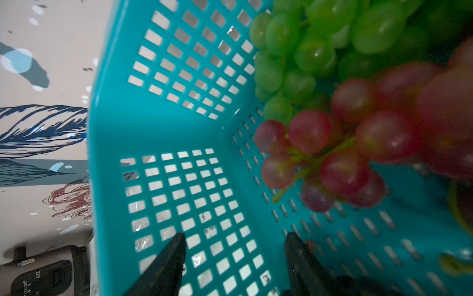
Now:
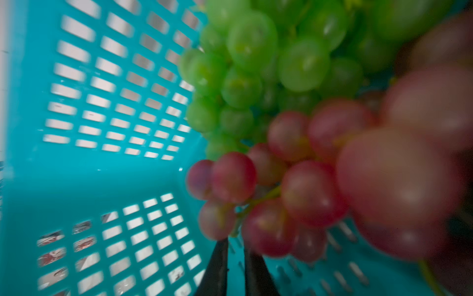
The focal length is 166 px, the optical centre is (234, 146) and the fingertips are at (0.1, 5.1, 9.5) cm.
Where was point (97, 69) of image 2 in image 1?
[182, 21]
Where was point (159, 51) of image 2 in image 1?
[234, 10]
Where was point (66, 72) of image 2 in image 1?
[159, 20]
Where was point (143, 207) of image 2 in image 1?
[192, 155]
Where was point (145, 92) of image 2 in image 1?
[212, 48]
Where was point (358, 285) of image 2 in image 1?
[385, 229]
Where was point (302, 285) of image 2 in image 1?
[331, 230]
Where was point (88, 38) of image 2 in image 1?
out of view
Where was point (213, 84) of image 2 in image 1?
[285, 45]
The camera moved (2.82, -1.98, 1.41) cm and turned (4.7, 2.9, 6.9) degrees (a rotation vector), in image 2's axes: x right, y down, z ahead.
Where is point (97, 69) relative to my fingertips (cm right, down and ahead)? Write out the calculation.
Match in image 1: (182, 21)
Lens distortion: small
Without the rotation = (182, 21) rotated by (-4.7, -2.9, -6.9) degrees = (162, 46)
Shift in x = 162 - 97 = 65 px
Pixels from centre = 162 - 234 = -72 px
Depth = (focal length * move right - pixels from centre * move ahead) / shift = (166 * 2.82 - (-72) * 1.41) / 65 = (468.12 - (-101.52)) / 65 = 569.64 / 65 = 8.8 cm
Right of the camera: about -7.3 cm
Down from the camera: about -3.8 cm
From the fingertips = (right, down, depth) - fingertips = (-7.3, -3.8, 8.8) - (0.1, 5.1, 9.5) = (-7.4, -8.9, -0.7) cm
Between the fingers? no
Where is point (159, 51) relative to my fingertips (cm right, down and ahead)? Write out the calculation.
Match in image 1: (234, 10)
Lens distortion: small
Without the rotation = (234, 10) rotated by (-4.7, -2.9, -6.9) degrees = (211, 32)
Shift in x = 211 - 159 = 52 px
Pixels from centre = 211 - 234 = -23 px
Depth = (focal length * move right - pixels from centre * move ahead) / shift = (166 * 2.82 - (-23) * 1.41) / 52 = (468.12 - (-32.43)) / 52 = 500.55 / 52 = 9.6 cm
Right of the camera: about -4.4 cm
Down from the camera: about -5.1 cm
From the fingertips = (right, down, depth) - fingertips = (-4.4, -5.1, 9.6) - (0.1, 5.1, 9.5) = (-4.5, -10.2, 0.1) cm
Between the fingers? no
